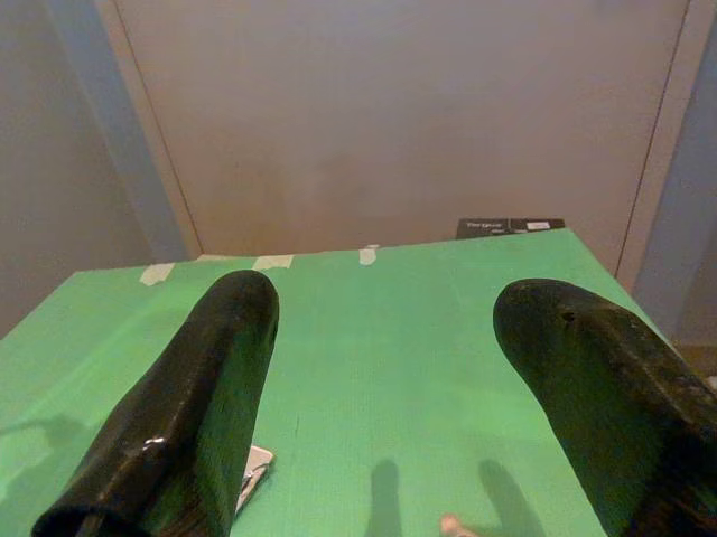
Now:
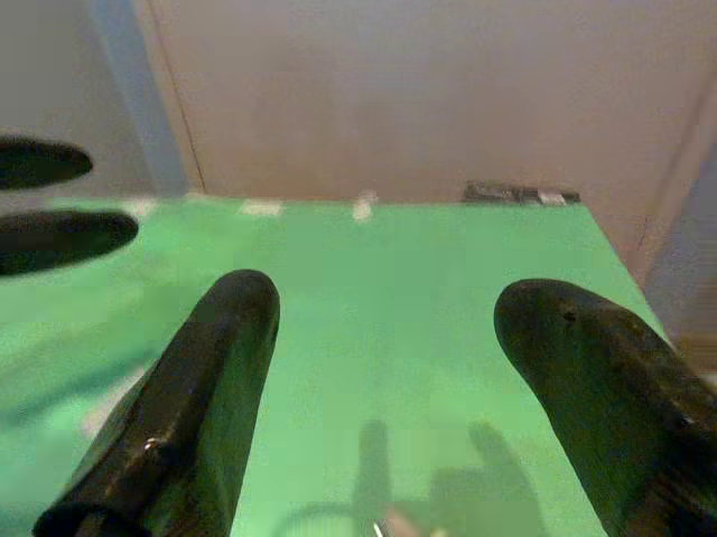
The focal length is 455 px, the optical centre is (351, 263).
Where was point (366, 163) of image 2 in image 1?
[358, 212]
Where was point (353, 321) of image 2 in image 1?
[374, 353]
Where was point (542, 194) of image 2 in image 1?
[529, 223]
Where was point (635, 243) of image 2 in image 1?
[620, 262]
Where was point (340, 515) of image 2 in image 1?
out of view
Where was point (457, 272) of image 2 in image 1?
[463, 299]
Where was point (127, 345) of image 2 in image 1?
hidden
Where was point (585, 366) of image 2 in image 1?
on the gripper
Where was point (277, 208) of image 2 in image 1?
[285, 259]
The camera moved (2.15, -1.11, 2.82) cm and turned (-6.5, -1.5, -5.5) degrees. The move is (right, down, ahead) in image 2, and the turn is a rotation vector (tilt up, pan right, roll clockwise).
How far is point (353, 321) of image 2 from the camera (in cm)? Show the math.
Same point in image 1: (374, 353)
Lens distortion: small
Corrected for the turn = (374, 353) rotated by (6.5, 1.5, 5.5) degrees = (379, 303)
Shift in x = 379 - 353 = 26 px
Pixels from centre = 379 - 351 = 28 px
Depth = (focal length * move right - pixels from centre * move ahead) / shift = (455 * 2.15 - 28 * 2.82) / 26 = (978.25 - 78.96) / 26 = 899.29 / 26 = 34.6 cm
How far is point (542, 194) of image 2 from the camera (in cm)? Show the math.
Same point in image 1: (529, 223)
Lens distortion: small
Corrected for the turn = (529, 223) rotated by (6.5, 1.5, 5.5) degrees = (551, 188)
Shift in x = 551 - 542 = 9 px, too small to triangulate
Depth ~ 50.7 cm
